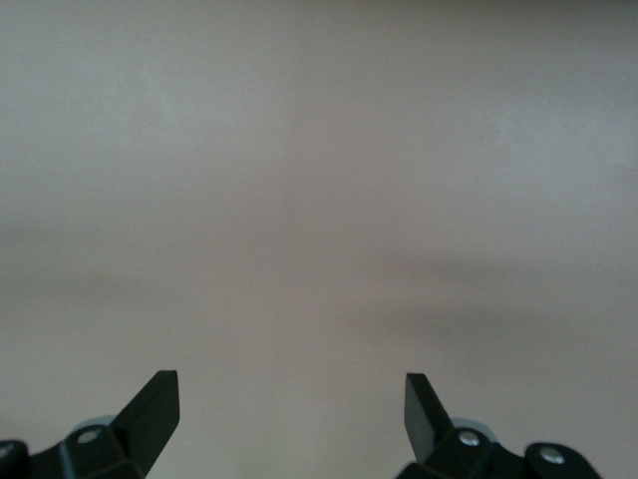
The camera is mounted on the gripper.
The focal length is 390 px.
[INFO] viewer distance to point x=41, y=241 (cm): 56.2
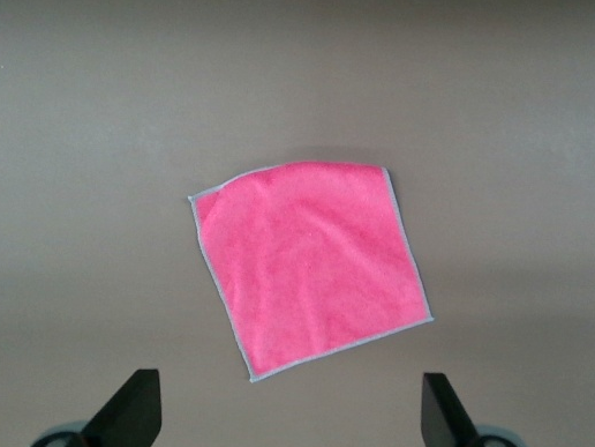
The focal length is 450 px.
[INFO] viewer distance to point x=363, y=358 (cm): 53.1
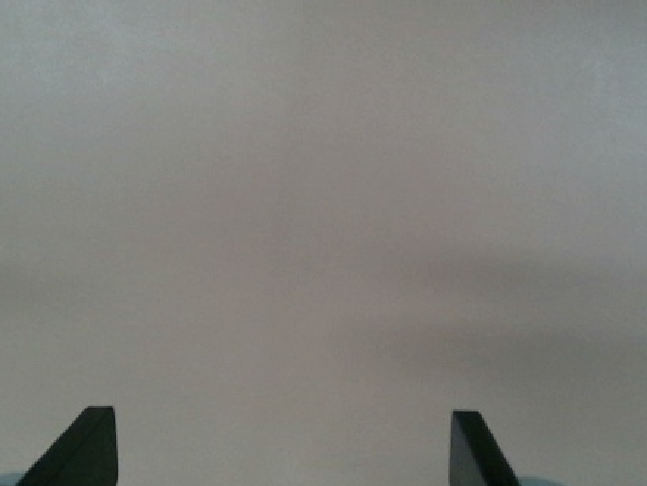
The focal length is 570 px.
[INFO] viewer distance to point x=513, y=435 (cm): 61.8
